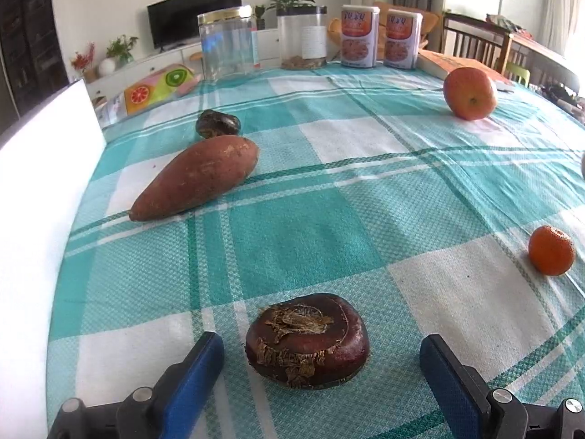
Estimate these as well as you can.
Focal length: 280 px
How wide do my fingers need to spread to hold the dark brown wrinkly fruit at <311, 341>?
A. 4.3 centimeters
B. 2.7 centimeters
A
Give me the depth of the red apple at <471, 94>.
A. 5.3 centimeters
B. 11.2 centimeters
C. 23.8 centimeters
C
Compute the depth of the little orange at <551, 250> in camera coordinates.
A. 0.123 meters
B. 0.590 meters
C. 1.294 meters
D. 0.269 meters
A
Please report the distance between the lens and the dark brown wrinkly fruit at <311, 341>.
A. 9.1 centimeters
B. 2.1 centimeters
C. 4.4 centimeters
A
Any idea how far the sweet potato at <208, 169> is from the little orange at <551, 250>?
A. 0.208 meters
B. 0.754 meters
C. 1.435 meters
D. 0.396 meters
A
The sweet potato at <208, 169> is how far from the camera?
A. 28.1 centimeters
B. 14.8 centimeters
B
